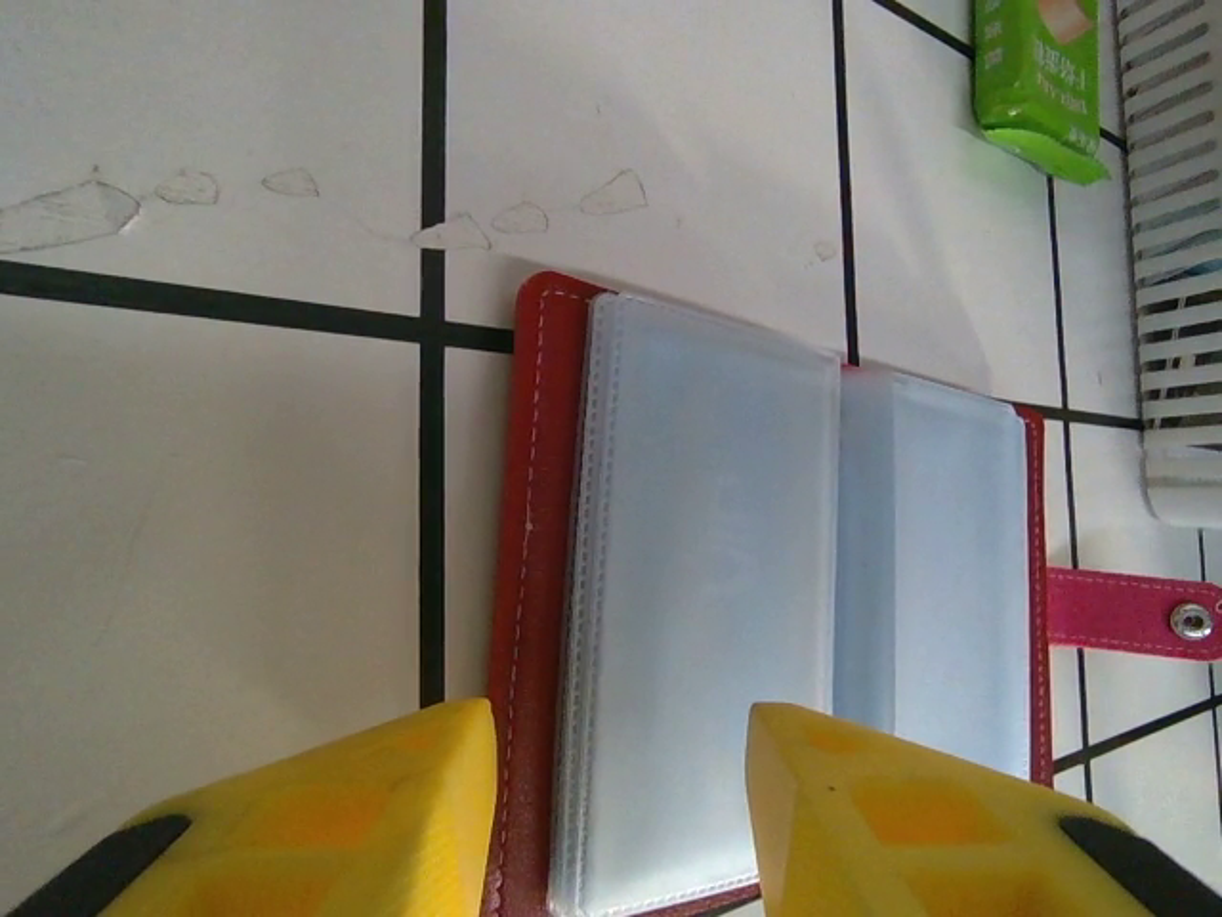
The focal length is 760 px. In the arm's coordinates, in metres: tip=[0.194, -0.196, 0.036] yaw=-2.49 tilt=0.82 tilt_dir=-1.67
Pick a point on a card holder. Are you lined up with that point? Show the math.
Card holder: at (764, 575)
Where the gripper would land if it went straight down: (529, 707)
Error right in the image ~ 0.042 m
Error up in the image ~ 0.018 m
Image right, in the arm's axes = (cos(yaw), sin(yaw)) = (cos(-2.49), sin(-2.49)) = (-0.795, -0.606)
Image up, in the arm's axes = (-sin(yaw), cos(yaw)) = (0.606, -0.795)
Move = error right * image right + error up * image up = 0.042 * (-0.795, -0.606) + 0.018 * (0.606, -0.795) = (-0.022, -0.040) m
New position = tip + move = (0.194, -0.196) + (-0.022, -0.040) = (0.172, -0.236) m
Distance to move = sqrt((-0.022)**2 + (-0.040)**2) = 0.046 m
Lined up (within 0.02 m)? 0.046 >= 0.02, so no
